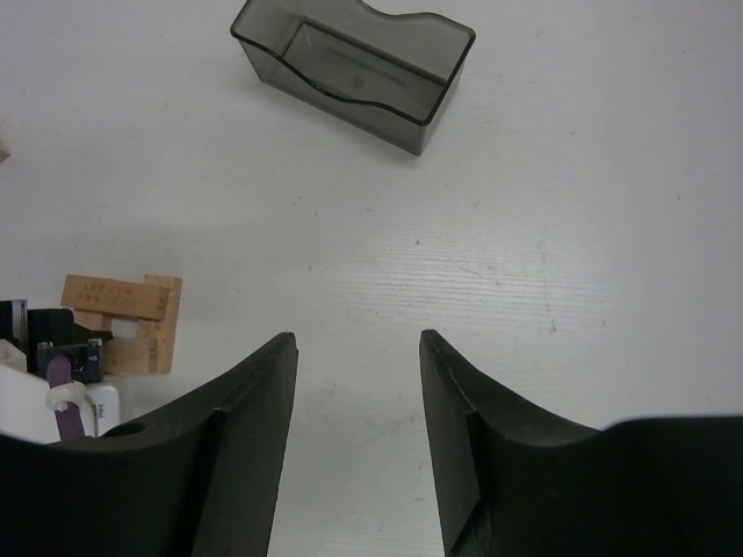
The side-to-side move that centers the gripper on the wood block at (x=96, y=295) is 199 millimetres left.
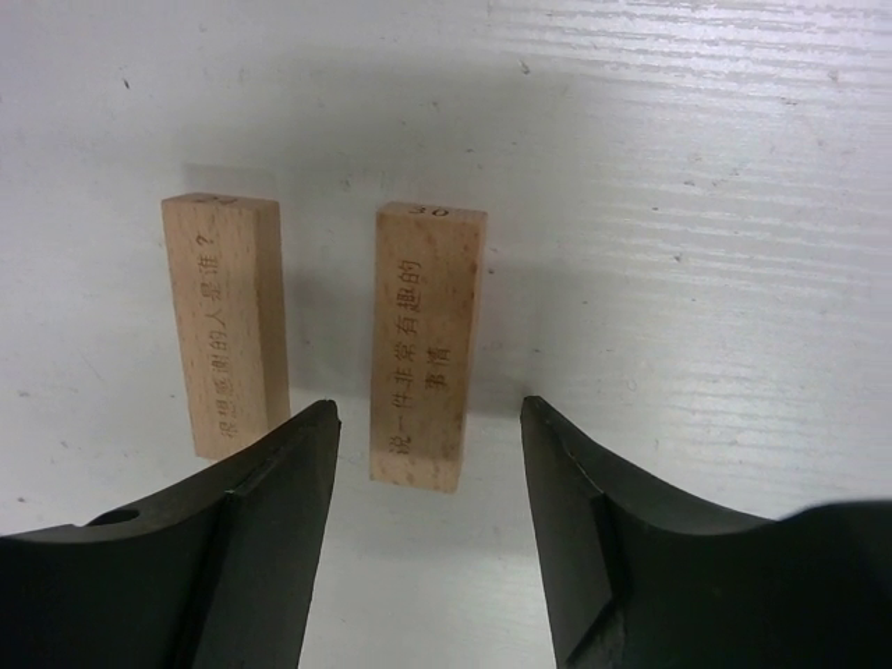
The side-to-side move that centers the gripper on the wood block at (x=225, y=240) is 48 millimetres left.
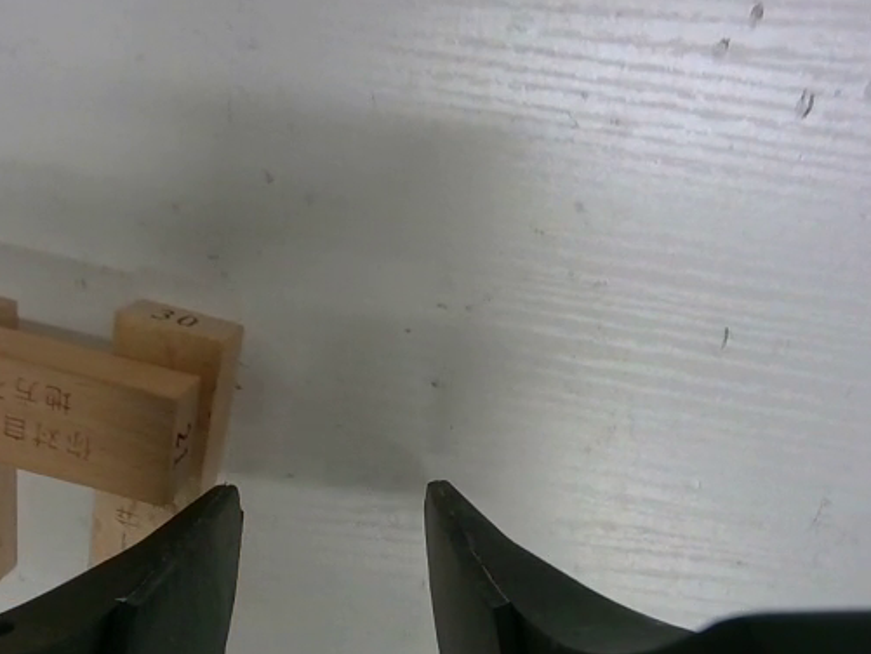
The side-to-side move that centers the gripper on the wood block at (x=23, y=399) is 60 millimetres left.
